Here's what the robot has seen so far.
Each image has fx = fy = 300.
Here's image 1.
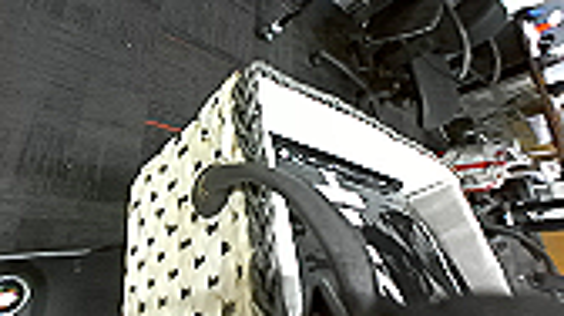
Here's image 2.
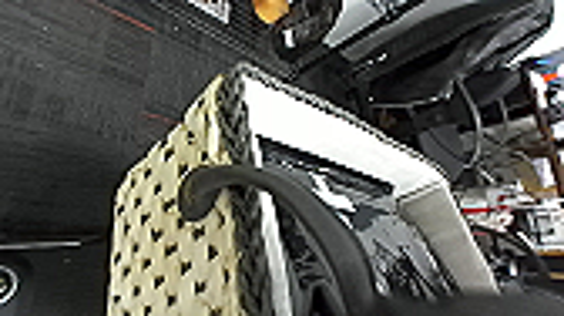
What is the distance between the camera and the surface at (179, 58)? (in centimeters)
102.8 cm
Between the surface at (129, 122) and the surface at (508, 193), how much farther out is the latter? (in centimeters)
116.6 cm
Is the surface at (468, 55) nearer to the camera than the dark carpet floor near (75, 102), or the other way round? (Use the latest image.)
the dark carpet floor near (75, 102)
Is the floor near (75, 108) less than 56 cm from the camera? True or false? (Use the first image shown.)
false
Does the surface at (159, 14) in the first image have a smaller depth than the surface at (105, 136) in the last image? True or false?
false
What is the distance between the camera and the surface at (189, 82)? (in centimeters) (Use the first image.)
102.2 cm
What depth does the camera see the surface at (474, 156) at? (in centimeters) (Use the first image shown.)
213.5 cm
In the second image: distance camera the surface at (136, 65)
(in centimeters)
91.3 cm
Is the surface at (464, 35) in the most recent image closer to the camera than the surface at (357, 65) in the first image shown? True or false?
true
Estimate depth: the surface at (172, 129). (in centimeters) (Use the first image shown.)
94.3 cm
